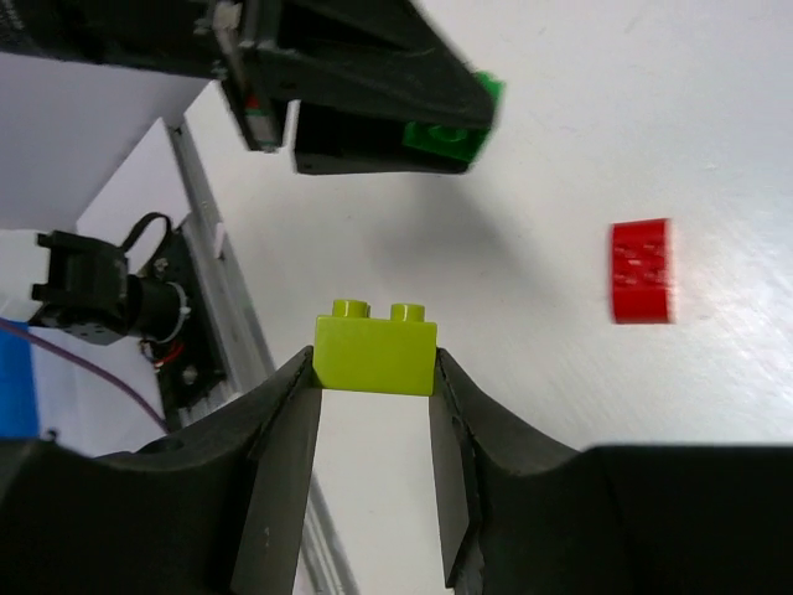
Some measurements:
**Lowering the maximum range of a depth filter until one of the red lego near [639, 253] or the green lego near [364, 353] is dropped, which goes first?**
The red lego.

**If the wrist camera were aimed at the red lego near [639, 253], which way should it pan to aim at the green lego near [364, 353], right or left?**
Left.

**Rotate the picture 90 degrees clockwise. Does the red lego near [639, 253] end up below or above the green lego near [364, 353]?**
Below.

